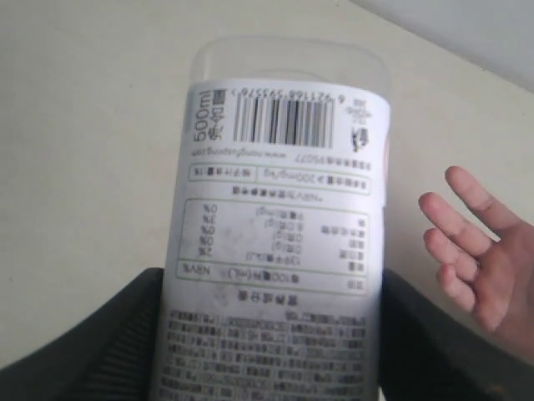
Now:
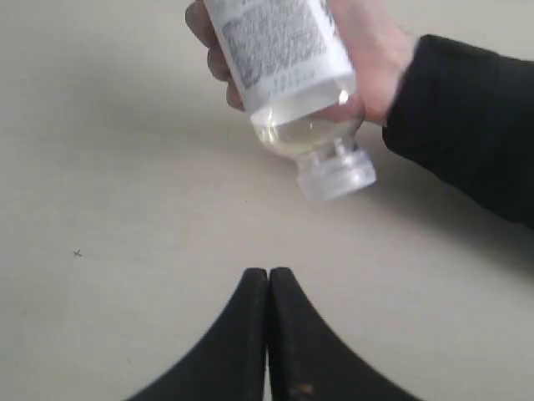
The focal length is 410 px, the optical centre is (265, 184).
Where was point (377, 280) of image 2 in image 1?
out of view
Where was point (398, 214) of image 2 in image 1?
out of view
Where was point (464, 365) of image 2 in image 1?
out of view
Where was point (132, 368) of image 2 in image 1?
out of view
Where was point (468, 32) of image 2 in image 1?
out of view
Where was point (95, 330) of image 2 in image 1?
out of view
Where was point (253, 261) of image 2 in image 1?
out of view
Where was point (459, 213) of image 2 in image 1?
out of view
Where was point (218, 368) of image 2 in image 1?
on the gripper
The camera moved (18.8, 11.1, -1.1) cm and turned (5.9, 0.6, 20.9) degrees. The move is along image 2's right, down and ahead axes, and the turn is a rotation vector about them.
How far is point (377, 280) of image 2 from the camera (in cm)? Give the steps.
In image 1: out of view, so can't triangulate
Estimated depth ≈ 33.2 cm
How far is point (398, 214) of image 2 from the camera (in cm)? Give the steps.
In image 1: out of view, so can't triangulate
Estimated depth ≈ 35.3 cm
